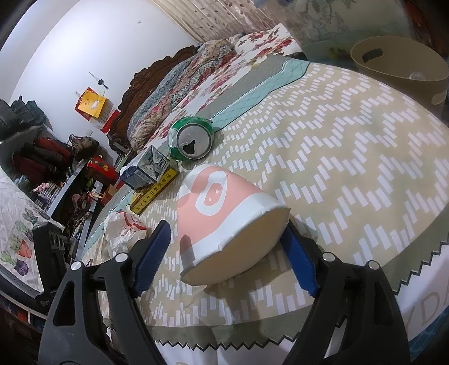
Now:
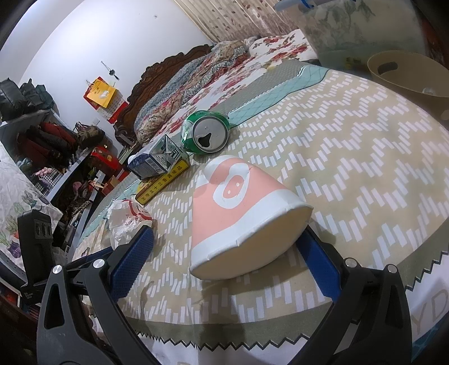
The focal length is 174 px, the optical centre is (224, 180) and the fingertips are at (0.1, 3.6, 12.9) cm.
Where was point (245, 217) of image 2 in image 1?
[225, 223]
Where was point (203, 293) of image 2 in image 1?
[192, 297]
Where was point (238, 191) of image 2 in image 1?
[218, 198]
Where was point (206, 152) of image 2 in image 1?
[191, 159]
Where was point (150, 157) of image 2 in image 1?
[138, 169]
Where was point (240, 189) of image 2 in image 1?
[219, 196]
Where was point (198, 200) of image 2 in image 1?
[182, 210]
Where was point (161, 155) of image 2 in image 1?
[149, 166]
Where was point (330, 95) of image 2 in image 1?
[312, 90]
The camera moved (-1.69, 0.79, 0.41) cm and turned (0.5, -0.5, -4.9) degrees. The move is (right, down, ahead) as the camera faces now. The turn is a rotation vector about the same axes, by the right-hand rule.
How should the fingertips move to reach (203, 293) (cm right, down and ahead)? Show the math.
In image 1: (192, 297)
Lens distortion: too large to triangulate
Depth by eye ≈ 11.6 cm
Right of the camera ≈ -1.7 cm
Down from the camera ≈ 9.0 cm
From the fingertips = (right, down, depth) − fingertips = (-1.7, 9.0, 11.6) − (0.1, 3.6, 12.9) = (-1.8, 5.4, -1.3) cm
Would the fingertips close on that exact spot? no
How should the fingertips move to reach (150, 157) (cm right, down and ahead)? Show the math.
In image 1: (138, 169)
Lens distortion: small
With the camera's turn undone = (138, 169) rotated by (-0.5, 0.5, 4.9) degrees = (141, 163)
Disparity in x = 141 − 150 = -9 px, too small to triangulate
Depth by eye ≈ 23.1 cm
Right of the camera ≈ -10.6 cm
Down from the camera ≈ -3.3 cm
From the fingertips = (right, down, depth) − fingertips = (-10.6, -3.3, 23.1) − (0.1, 3.6, 12.9) = (-10.7, -6.9, 10.2) cm
Would the fingertips close on that exact spot? no
